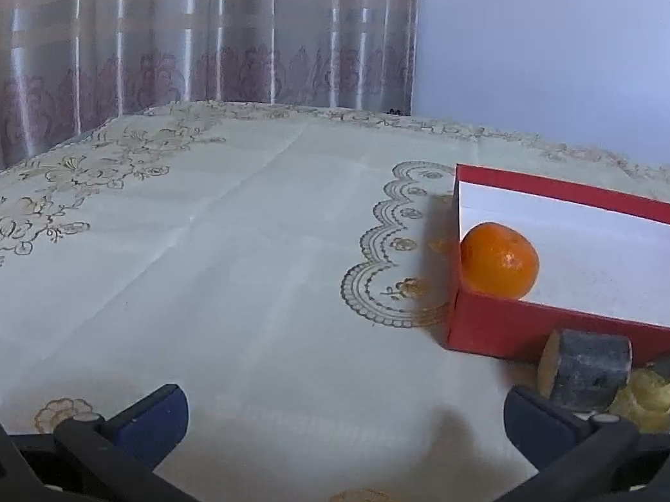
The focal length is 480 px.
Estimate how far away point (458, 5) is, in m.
1.143
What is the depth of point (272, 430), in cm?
17.4
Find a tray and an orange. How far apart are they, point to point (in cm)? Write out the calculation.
Tray: pixel (661, 275), depth ≈ 29.9 cm
Orange: pixel (497, 257), depth ≈ 24.3 cm
Offset in the image plane ≈ 15.4 cm
Depth offset = 29.9 - 24.3 = 5.6 cm
Straight-line distance = sqrt(offset in the image plane^2 + depth offset^2) = sqrt(15.4^2 + 5.6^2) = 16.4 cm
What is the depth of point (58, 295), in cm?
23.7
